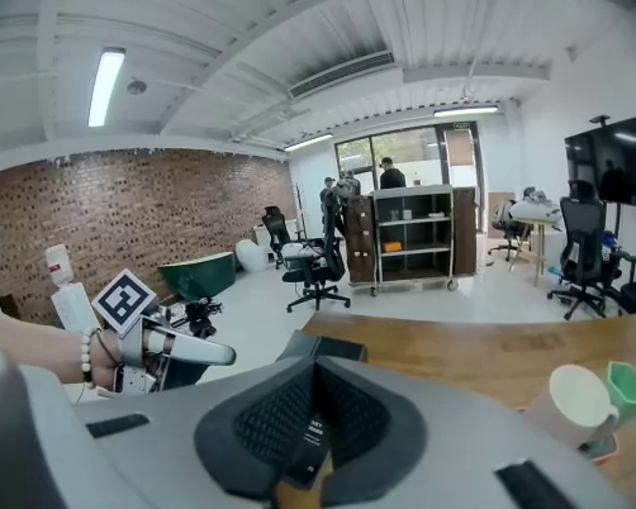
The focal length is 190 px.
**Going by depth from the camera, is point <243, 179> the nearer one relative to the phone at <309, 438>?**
No.

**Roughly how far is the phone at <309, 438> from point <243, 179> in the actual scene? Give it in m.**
4.221 m.

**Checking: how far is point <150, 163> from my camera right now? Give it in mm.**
2087 mm.

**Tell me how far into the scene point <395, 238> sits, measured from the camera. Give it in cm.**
201.3 cm.

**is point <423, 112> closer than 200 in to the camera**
Yes.

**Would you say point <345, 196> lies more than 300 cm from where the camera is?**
No.

